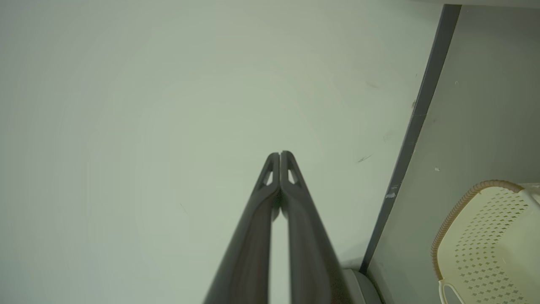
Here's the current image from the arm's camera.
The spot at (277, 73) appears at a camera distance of 49.9 cm.
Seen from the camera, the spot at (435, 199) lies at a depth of 59.8 cm.
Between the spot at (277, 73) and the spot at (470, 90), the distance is 43.9 cm.
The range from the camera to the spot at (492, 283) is 39.0 cm.
